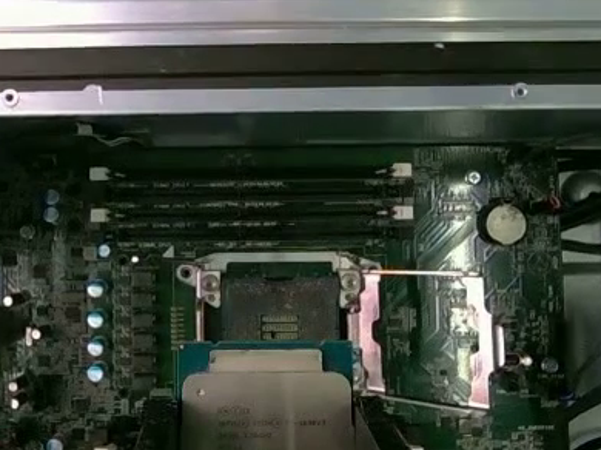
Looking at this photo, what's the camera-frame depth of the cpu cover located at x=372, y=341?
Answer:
Approximately 30.5 cm.
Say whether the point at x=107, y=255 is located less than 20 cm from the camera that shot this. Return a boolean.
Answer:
False
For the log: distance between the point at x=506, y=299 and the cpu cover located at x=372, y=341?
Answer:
It comes to 7.3 cm.
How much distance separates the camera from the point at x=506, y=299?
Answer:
32.3 cm from the camera.
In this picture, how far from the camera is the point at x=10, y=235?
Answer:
29.9 cm, roughly.
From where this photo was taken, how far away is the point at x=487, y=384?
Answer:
Around 27.6 cm.
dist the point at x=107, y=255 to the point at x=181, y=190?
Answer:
Looks like 4.9 cm.
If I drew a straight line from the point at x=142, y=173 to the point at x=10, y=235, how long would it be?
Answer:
That's roughly 7.5 cm.
